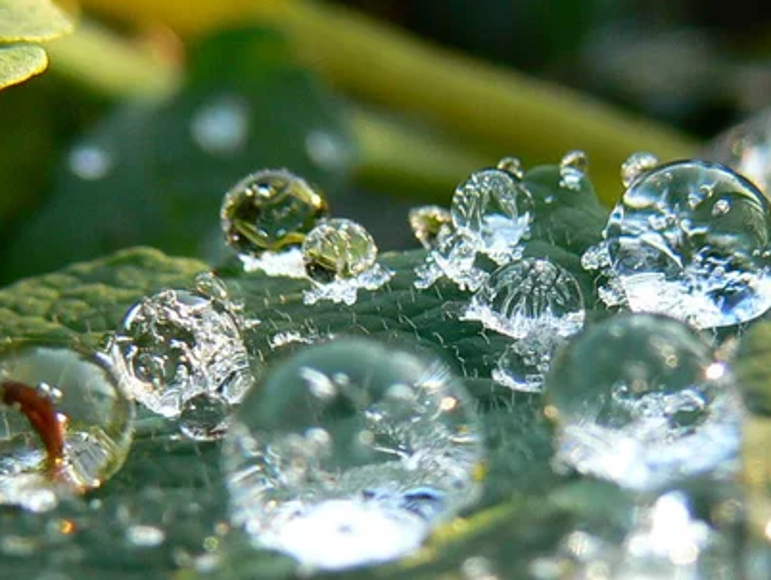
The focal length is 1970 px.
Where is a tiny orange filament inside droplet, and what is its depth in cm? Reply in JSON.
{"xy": [37, 417], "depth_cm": 3.1}
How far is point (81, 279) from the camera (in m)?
0.036
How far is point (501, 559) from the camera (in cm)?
2.7
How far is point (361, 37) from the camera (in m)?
0.060
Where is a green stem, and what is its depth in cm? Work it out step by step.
Position in the image: (467, 91)
Edges: (282, 18), (685, 156)
Apparent size = sqrt((685 - 282)^2 + (156 - 18)^2) = 426 px
True size ≈ 1.3 cm
Depth = focal length * true size / apparent size = 1970 * 1.3 / 426 = 6.0 cm
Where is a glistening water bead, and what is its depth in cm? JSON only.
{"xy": [351, 454], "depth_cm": 2.9}
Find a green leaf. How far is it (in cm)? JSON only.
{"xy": [186, 160], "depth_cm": 5.2}
